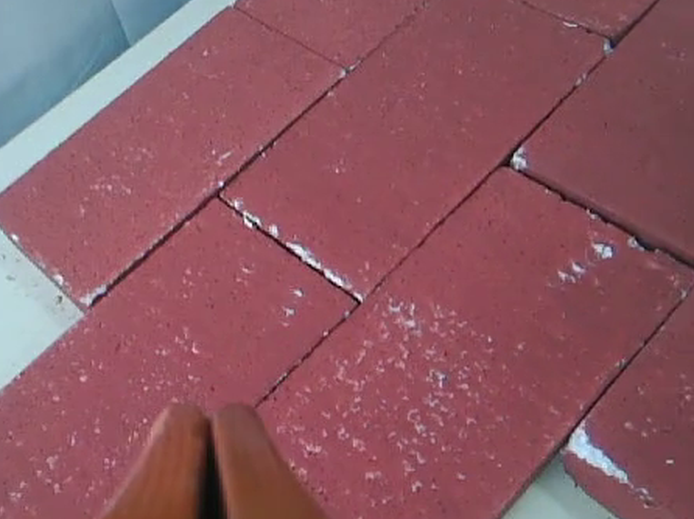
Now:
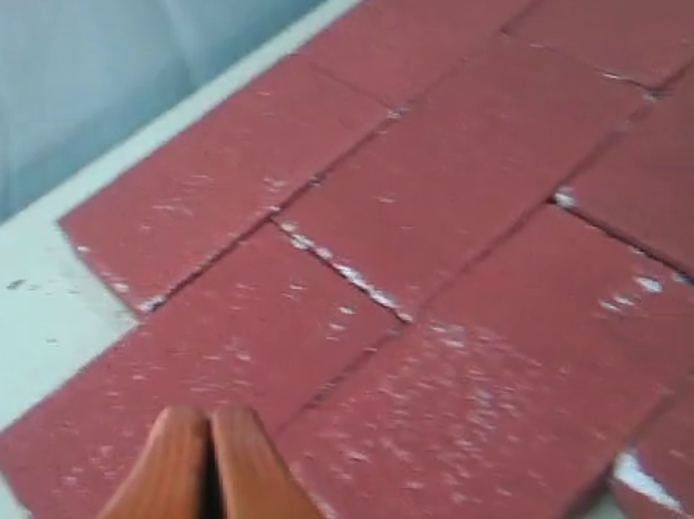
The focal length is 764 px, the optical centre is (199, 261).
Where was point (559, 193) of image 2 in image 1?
[515, 156]
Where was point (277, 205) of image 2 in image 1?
[224, 180]
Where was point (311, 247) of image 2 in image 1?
[261, 226]
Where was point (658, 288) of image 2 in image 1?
[613, 254]
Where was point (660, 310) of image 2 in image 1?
[614, 277]
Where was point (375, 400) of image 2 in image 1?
[333, 389]
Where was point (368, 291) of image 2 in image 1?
[321, 271]
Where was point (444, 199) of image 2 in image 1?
[393, 167]
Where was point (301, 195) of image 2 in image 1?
[248, 167]
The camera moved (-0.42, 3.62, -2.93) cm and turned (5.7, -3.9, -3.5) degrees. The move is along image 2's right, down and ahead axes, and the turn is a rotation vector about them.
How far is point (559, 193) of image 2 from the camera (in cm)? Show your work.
Match in image 1: (515, 156)
Lens distortion: small
Corrected for the turn = (515, 156) rotated by (-5.7, 3.9, 3.5) degrees = (579, 252)
Shift in y = 252 - 193 = 59 px
Pixels from centre = 252 - 261 = -9 px
Depth = (focal length × move down - pixels from centre × move ahead) / shift = (764 × 3.62 - (-9) × (-2.93)) / 59 = (2765.68 - 26.37) / 59 = 2739.31 / 59 = 46.4 cm
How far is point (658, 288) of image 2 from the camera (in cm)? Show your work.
Match in image 1: (613, 254)
Lens distortion: small
Corrected for the turn = (613, 254) rotated by (-5.7, 3.9, 3.5) degrees = (683, 360)
Shift in y = 360 - 288 = 72 px
Pixels from centre = 360 - 261 = 99 px
Depth = (focal length × move down - pixels from centre × move ahead) / shift = (764 × 3.62 - 99 × (-2.93)) / 72 = (2765.68 - (-290.07)) / 72 = 3055.75 / 72 = 42.4 cm
